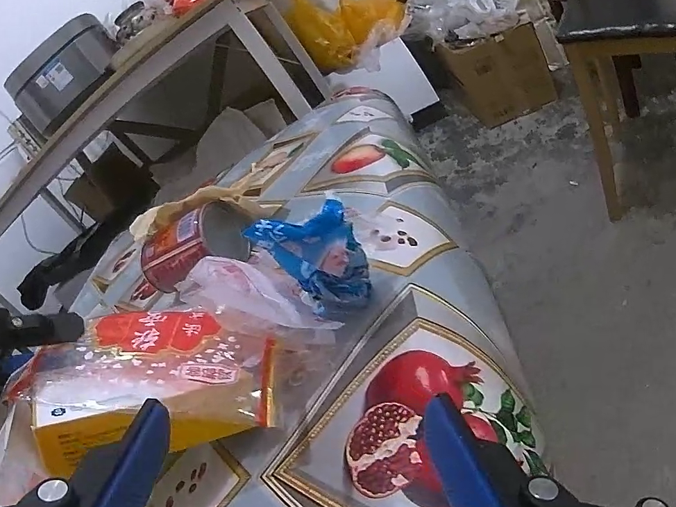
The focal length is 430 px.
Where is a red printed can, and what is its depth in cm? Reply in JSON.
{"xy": [211, 228], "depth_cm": 35.7}
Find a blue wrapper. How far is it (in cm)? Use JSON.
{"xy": [318, 253], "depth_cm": 20.8}
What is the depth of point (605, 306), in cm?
60.1
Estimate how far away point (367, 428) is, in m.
0.182
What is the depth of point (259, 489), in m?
0.196
